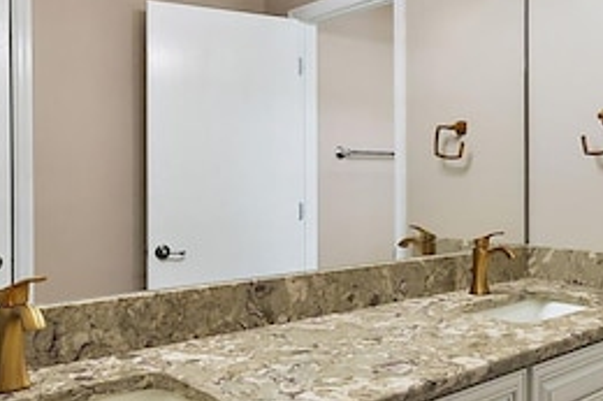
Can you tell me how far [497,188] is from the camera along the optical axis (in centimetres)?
216

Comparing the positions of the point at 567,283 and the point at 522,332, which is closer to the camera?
the point at 522,332

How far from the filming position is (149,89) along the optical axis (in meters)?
1.50

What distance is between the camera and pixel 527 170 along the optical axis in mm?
2216

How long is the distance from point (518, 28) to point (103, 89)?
4.63 ft

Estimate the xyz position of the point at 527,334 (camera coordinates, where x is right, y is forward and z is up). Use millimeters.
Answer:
(511, 1461, -301)

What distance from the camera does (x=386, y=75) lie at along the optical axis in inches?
75.9

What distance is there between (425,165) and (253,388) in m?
1.08

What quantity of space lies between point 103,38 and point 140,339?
61cm

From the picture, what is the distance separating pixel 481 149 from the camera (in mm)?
2127

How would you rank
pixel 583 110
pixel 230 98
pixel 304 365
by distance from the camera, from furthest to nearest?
1. pixel 583 110
2. pixel 230 98
3. pixel 304 365

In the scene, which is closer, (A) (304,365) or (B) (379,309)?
(A) (304,365)

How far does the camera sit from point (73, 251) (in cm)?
140

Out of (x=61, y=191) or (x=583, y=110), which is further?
(x=583, y=110)

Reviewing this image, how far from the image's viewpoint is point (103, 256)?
144cm

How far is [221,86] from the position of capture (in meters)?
1.62

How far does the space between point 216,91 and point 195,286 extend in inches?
17.7

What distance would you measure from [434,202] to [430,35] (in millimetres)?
515

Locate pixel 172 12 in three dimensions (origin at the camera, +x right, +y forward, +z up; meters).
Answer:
(-0.27, 1.51, 0.41)

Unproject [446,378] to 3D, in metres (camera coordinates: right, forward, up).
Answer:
(0.26, 1.17, -0.31)

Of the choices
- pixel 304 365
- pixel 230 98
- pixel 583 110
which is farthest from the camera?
pixel 583 110

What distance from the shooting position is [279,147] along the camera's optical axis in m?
1.72

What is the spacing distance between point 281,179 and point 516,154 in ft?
3.00
